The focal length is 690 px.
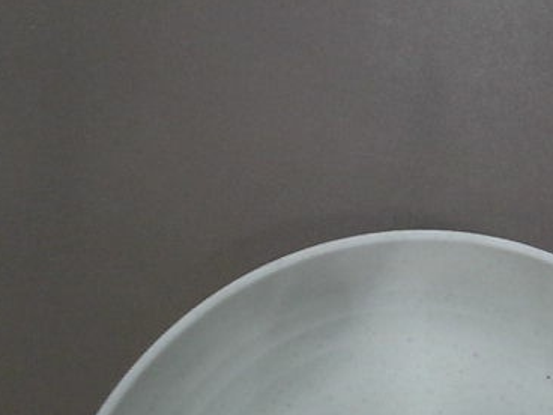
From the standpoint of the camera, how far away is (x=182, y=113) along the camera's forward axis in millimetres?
227

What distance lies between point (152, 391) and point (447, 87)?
134mm

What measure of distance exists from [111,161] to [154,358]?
72 mm

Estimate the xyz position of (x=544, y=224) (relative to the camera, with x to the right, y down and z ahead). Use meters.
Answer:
(0.086, 0.005, 0.218)

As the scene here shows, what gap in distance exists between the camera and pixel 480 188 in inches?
8.71

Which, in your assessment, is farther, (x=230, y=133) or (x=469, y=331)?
(x=230, y=133)

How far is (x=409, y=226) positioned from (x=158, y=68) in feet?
0.312

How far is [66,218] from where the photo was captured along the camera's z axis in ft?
0.713

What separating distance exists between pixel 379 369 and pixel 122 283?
81 mm

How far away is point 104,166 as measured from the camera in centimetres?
22.2

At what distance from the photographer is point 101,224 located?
21.7cm

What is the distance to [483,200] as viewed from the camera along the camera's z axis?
0.722ft

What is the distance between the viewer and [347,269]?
19.2 centimetres

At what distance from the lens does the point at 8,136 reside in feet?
0.736

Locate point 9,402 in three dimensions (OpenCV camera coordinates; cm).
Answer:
(-7.7, 5.6, 20.3)

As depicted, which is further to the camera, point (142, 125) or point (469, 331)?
point (142, 125)

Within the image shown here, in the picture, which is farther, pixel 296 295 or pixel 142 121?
pixel 142 121

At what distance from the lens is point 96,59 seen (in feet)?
0.759

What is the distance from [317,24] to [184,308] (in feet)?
0.339

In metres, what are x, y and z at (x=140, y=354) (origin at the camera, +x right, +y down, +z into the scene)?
(-0.040, 0.043, 0.207)

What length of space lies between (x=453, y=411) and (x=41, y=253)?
0.432 feet
